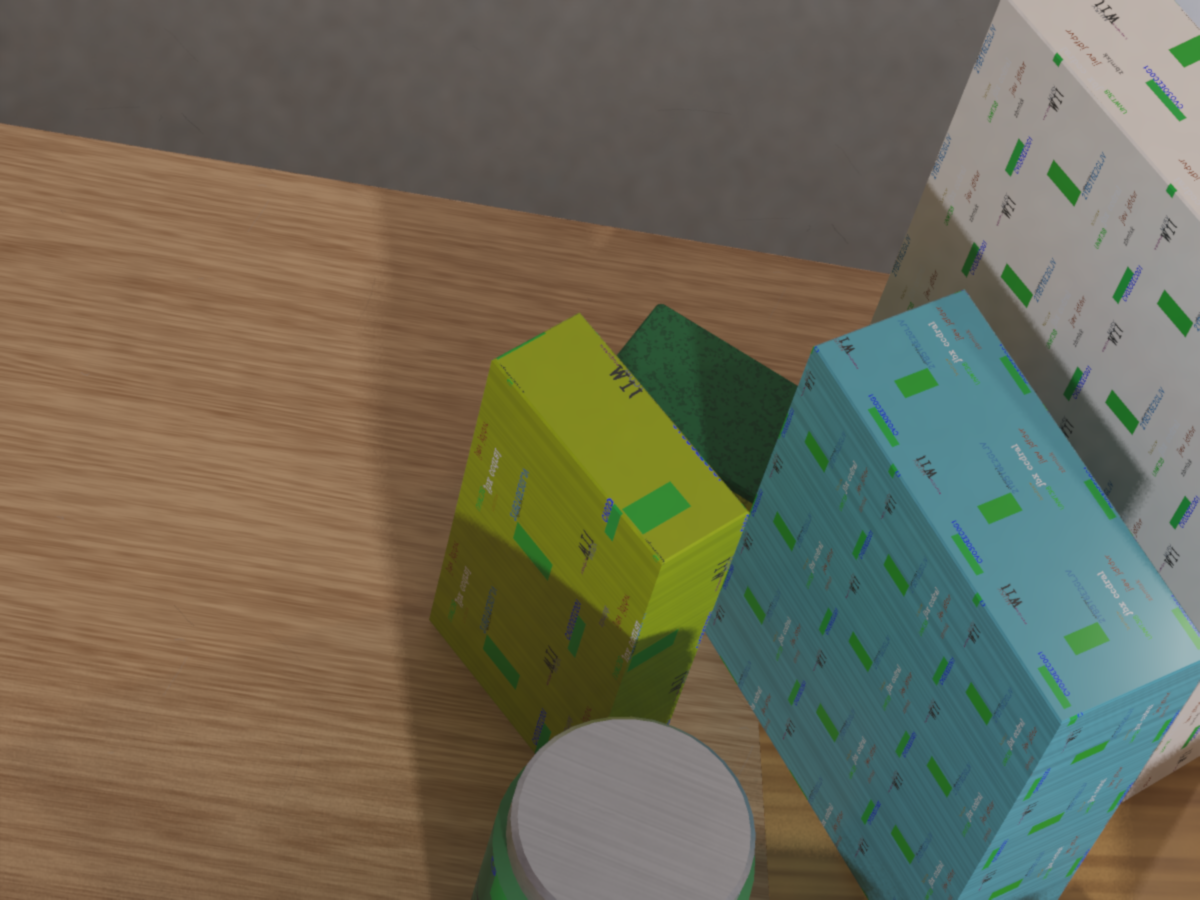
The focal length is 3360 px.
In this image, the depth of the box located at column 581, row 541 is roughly 4 ft.
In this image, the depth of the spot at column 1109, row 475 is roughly 4 ft.
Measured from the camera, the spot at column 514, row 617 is 4 ft away.
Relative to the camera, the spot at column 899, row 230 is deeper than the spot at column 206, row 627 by 2 ft.
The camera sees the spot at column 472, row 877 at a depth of 4 ft.
